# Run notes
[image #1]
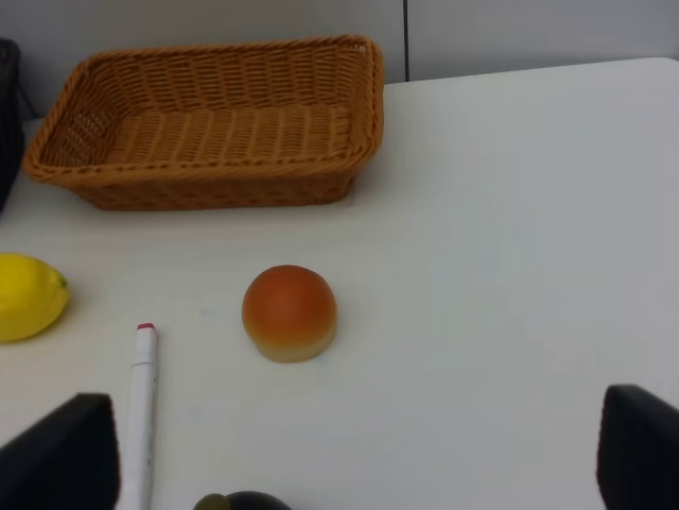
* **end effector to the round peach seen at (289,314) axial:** 10.4 in
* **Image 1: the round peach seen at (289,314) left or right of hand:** left
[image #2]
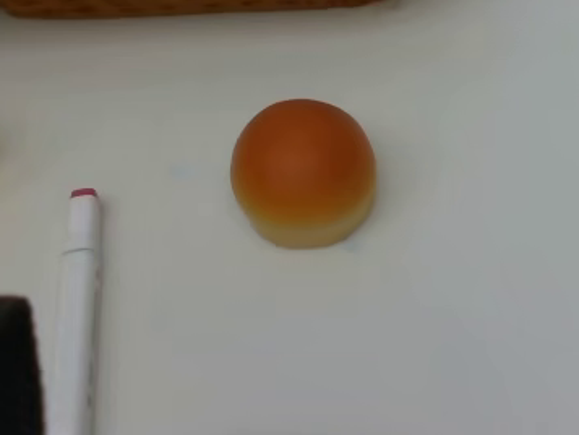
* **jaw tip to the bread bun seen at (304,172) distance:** 11.4 in
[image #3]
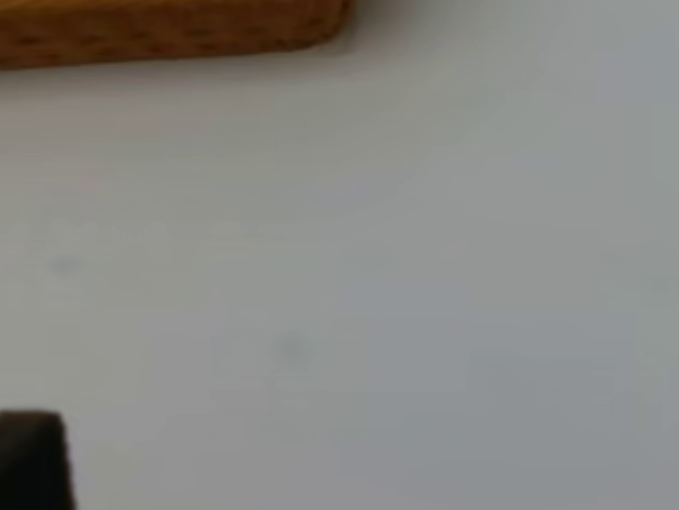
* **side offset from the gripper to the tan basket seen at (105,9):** 5.3 in to the left
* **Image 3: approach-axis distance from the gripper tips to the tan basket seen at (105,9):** 14.8 in
